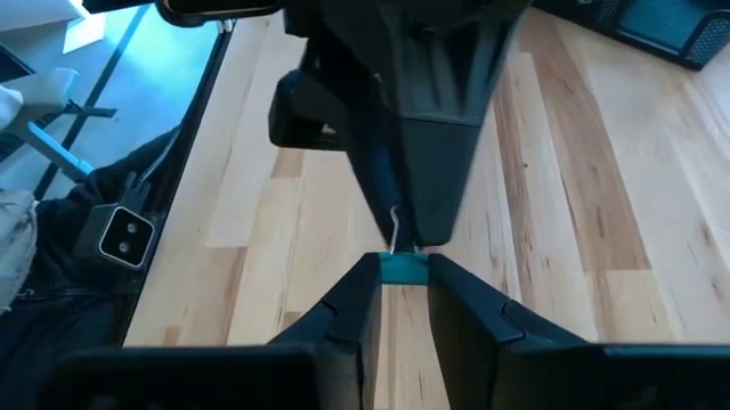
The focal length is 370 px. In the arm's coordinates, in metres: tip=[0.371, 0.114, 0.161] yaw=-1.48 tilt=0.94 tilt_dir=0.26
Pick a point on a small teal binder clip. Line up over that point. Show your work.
Small teal binder clip: at (400, 270)
Where the gripper would land: (407, 267)
Error right in the image ~ -0.001 m
Error up in the image ~ -0.003 m
Image right, in the arm's axes = (cos(yaw), sin(yaw)) = (cos(-1.48), sin(-1.48)) = (0.091, -0.996)
Image up, in the arm's axes = (-sin(yaw), cos(yaw)) = (0.996, 0.091)
Move = error right * image right + error up * image up = -0.001 * (0.091, -0.996) + (-0.003) * (0.996, 0.091) = (-0.003, 0.001) m
Target = tip + move = (0.371, 0.114) + (-0.003, 0.001) = (0.368, 0.115) m
Length of the move = sqrt((-0.003)**2 + 0.001**2) = 0.003 m
Lined up already (within 0.02 m)? 0.003 < 0.02, so yes
